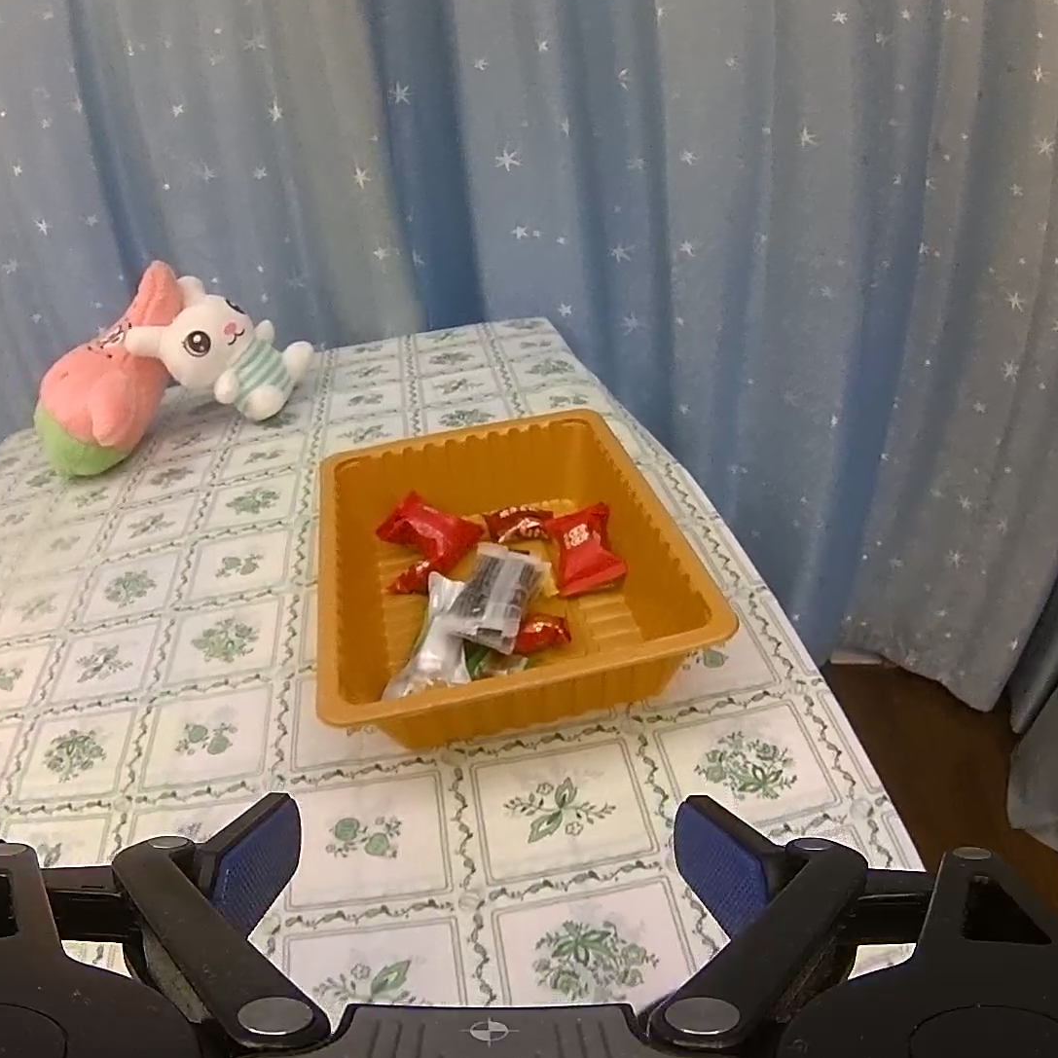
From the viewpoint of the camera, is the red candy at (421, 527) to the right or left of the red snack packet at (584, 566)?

left

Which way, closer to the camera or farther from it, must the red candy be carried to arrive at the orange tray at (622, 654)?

closer

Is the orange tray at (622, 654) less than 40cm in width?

yes

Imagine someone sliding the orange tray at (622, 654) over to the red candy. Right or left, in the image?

left

